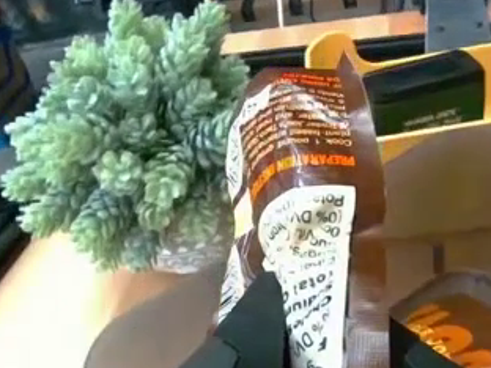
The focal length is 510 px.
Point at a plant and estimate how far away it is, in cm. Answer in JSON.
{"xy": [114, 181], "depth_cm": 22.5}
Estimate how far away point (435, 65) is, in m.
0.281
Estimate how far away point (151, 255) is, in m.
0.258
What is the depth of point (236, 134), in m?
0.130
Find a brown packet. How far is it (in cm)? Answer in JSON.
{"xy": [460, 327], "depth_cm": 18.2}
